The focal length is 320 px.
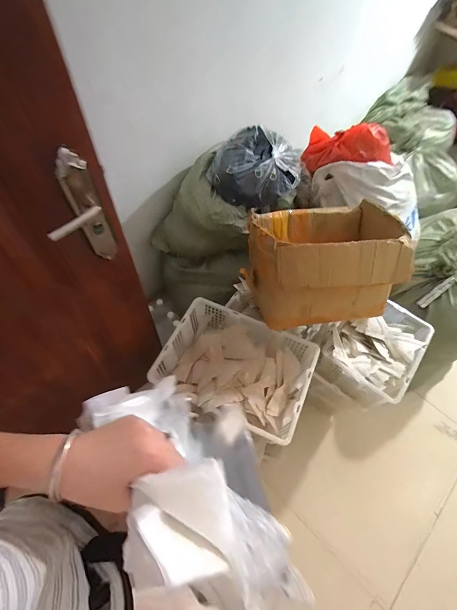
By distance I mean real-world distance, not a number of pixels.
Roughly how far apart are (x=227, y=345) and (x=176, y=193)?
64.0cm

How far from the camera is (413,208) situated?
1.448 m

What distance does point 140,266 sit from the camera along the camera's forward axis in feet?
5.272

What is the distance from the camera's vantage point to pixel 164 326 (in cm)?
161.5

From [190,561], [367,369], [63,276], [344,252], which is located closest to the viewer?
[190,561]

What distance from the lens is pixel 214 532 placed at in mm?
265

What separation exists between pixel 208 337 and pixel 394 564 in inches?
40.48

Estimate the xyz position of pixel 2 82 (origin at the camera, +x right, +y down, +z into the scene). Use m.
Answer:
(-0.304, -0.298, 0.426)

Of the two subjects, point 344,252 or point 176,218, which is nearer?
point 344,252

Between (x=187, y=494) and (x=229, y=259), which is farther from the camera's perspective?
(x=229, y=259)

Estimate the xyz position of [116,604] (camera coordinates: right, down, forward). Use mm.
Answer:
(-131, 350, 372)

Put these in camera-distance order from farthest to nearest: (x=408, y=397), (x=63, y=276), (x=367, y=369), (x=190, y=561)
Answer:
(x=408, y=397)
(x=367, y=369)
(x=63, y=276)
(x=190, y=561)

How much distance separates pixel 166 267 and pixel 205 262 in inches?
9.10

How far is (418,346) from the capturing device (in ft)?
3.755

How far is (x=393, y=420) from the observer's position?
4.907ft

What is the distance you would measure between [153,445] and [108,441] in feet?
0.137

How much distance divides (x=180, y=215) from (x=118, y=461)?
1.123 meters

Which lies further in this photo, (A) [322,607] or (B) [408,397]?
(B) [408,397]

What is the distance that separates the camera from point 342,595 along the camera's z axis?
1082 mm

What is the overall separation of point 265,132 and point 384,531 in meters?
1.554

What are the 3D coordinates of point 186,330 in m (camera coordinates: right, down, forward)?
(-0.156, 0.094, 1.191)

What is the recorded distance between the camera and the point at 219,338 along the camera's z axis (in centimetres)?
114.8

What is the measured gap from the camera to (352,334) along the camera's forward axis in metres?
1.194
